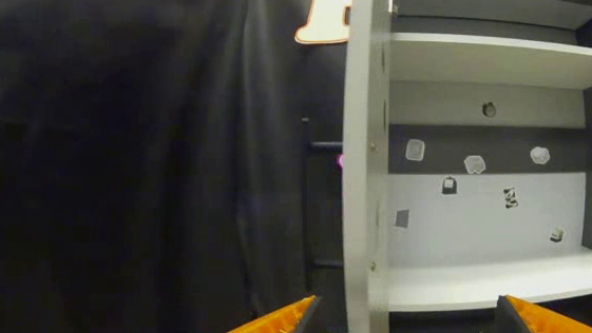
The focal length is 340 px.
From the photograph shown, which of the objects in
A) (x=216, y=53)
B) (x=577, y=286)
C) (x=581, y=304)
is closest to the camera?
(x=577, y=286)

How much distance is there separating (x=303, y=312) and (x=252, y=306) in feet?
2.949

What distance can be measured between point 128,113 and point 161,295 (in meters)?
0.389

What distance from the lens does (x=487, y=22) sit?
59.9cm

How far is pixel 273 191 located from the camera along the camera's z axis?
35.01 inches

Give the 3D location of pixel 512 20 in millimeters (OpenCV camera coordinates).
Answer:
(450, -376, 563)

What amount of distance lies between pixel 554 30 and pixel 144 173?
0.947 metres

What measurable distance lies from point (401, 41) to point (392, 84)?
0.873ft

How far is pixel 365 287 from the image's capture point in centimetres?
20.3

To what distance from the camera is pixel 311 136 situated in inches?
33.75

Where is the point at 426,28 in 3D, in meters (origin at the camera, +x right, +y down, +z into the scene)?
(0.268, -0.347, 0.642)

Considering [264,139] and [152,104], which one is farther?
[264,139]

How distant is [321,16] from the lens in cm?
82.9

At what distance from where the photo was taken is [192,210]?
0.742 meters

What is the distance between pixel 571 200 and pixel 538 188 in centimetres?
10.0

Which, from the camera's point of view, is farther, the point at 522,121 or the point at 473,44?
the point at 522,121

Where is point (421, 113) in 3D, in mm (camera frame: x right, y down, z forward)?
(264, -130, 673)

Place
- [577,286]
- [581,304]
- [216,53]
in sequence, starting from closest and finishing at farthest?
[577,286], [581,304], [216,53]

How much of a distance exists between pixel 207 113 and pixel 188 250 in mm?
358

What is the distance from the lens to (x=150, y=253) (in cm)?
59.3

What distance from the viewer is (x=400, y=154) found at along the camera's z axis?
2.272 ft

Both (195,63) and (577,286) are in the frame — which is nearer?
(577,286)

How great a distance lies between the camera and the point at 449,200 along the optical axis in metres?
0.669
